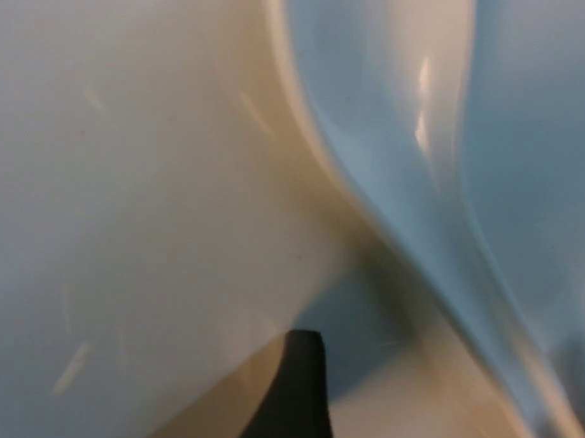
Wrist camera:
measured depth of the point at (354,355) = 10.3 centimeters.
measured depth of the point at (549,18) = 11.4 centimeters.
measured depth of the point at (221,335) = 10.9 centimeters.
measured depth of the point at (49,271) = 9.8 centimeters.
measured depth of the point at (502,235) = 12.0 centimeters.
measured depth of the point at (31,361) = 10.0 centimeters.
